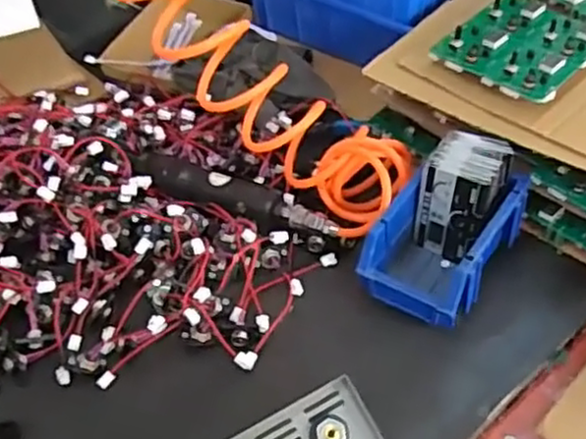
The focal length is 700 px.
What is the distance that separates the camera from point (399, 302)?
641mm

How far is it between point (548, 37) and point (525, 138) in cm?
12.8

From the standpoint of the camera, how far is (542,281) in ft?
2.185

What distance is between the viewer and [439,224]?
67.1 cm

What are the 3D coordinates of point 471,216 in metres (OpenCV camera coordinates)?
(0.166, -0.003, 0.647)

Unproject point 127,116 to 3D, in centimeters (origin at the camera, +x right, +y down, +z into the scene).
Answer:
(-19.5, -12.1, 84.7)

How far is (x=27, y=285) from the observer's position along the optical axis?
0.696m

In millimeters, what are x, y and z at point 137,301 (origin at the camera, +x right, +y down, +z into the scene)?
(-147, 78, 669)

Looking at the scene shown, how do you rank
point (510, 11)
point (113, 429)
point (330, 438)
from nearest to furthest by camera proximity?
point (330, 438)
point (113, 429)
point (510, 11)

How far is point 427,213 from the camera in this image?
67.5 cm

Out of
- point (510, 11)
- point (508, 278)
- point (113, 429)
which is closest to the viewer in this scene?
point (113, 429)

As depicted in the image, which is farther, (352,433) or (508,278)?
(508,278)

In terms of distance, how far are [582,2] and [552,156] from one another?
214 millimetres

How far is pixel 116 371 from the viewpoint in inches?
25.07

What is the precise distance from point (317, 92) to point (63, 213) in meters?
0.333

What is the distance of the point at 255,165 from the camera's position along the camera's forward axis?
2.600ft

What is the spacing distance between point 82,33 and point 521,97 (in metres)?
0.699

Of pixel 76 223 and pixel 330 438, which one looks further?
pixel 76 223

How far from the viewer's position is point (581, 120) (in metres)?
0.651

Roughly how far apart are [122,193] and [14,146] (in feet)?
0.415

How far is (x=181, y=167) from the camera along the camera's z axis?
73.6 cm

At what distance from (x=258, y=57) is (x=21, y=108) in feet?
0.947
